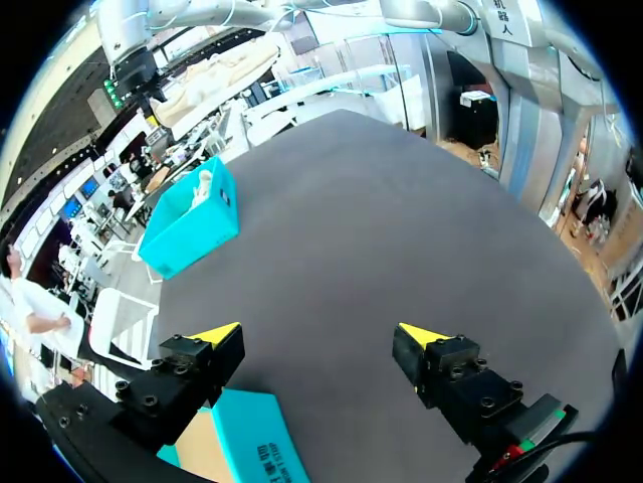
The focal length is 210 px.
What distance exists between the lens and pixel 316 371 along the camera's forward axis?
28.1cm

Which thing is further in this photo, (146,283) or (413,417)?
(146,283)

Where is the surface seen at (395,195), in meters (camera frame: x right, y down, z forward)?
(0.173, -0.115, 0.454)

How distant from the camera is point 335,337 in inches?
12.14

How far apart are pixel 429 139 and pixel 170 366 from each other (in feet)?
8.100

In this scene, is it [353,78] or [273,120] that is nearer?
[273,120]

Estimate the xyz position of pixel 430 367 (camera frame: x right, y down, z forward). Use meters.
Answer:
(0.045, 0.049, 0.068)

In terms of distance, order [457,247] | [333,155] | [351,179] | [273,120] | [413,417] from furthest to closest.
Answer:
[273,120] > [333,155] > [351,179] > [457,247] > [413,417]

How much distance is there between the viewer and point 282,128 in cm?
145.6

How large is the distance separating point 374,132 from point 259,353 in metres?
0.767

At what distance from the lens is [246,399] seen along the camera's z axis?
0.207 metres

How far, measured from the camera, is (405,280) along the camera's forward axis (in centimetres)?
32.9

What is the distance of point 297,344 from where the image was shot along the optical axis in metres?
0.318

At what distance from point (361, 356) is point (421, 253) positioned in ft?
0.671

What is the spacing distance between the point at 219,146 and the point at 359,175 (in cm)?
236.4

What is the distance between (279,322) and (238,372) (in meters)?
0.124

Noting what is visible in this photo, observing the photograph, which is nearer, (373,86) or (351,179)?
(351,179)

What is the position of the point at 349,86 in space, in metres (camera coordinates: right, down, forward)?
(0.727, -3.938, 4.106)

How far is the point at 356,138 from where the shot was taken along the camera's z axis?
2.274 feet

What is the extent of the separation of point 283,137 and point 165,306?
886mm

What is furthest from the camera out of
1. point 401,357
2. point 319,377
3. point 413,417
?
point 319,377

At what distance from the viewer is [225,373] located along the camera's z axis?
0.081 meters

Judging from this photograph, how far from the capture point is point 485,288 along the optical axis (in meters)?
0.265
